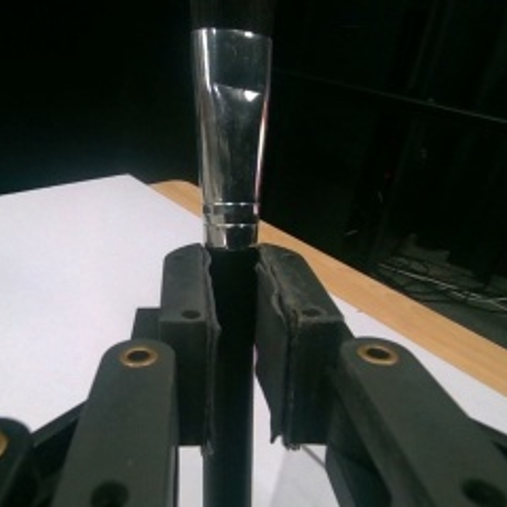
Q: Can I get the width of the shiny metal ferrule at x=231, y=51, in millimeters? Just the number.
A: 12
